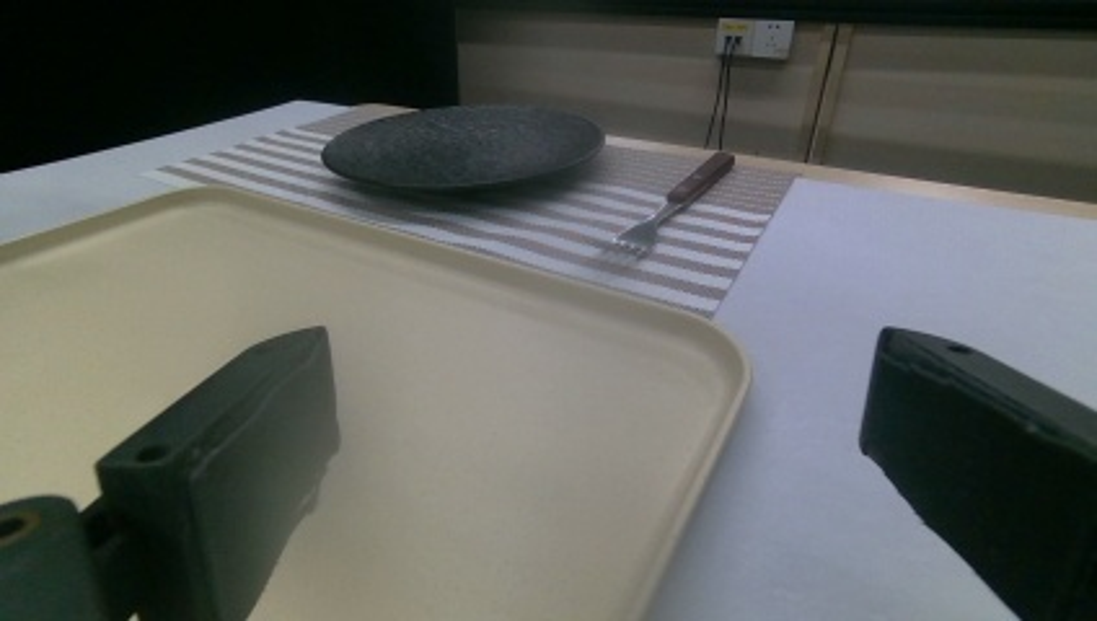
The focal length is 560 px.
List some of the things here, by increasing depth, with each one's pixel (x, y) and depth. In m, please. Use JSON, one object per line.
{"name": "beige tray", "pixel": [521, 443], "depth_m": 0.186}
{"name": "fork with brown handle", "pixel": [637, 239], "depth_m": 0.319}
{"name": "striped placemat", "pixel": [567, 226], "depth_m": 0.337}
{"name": "dark gray plate", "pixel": [451, 148], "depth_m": 0.450}
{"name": "white power outlet", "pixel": [767, 40], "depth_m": 1.331}

